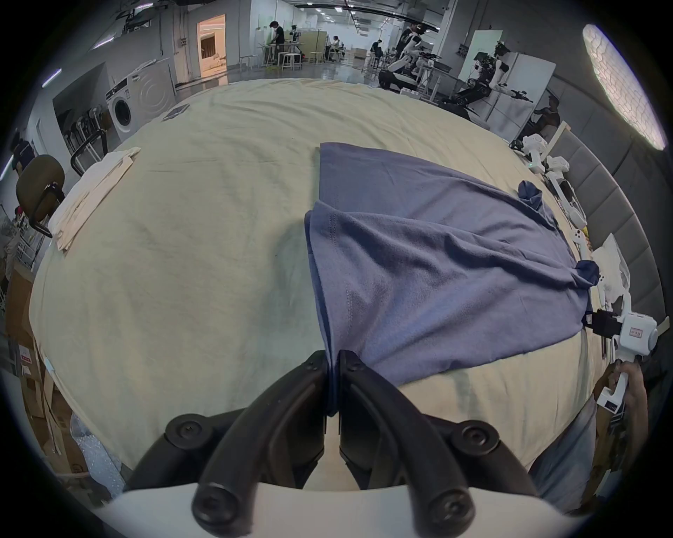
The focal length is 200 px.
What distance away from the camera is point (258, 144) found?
0.254 m

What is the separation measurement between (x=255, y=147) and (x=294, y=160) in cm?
7.8

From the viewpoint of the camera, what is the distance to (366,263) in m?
0.169

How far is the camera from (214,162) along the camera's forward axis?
22.6cm

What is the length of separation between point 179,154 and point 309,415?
408 millimetres

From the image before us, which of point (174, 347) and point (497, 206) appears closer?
point (174, 347)

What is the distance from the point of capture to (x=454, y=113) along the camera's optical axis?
1.614 metres

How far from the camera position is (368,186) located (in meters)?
0.228

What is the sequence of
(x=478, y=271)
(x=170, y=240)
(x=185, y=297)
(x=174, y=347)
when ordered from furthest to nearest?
(x=478, y=271)
(x=170, y=240)
(x=185, y=297)
(x=174, y=347)

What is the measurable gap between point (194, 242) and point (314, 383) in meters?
0.178

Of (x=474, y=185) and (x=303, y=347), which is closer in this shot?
(x=303, y=347)

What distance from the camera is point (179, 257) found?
0.509 ft

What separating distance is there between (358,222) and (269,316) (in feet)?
0.366

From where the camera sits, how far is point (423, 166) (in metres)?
0.268

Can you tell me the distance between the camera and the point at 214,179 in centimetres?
20.9

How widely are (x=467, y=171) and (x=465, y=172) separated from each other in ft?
0.047

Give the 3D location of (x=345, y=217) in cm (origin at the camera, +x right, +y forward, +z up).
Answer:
(0.8, 17.6, 4.7)

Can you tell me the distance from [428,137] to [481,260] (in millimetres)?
331

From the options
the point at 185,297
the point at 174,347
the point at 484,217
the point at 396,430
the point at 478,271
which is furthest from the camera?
the point at 484,217

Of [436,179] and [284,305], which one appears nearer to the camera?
[284,305]

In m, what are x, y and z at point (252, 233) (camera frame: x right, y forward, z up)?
(-0.081, 0.178, 0.035)

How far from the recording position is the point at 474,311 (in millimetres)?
170

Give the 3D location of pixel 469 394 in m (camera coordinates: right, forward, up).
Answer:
(0.120, 0.131, -0.115)
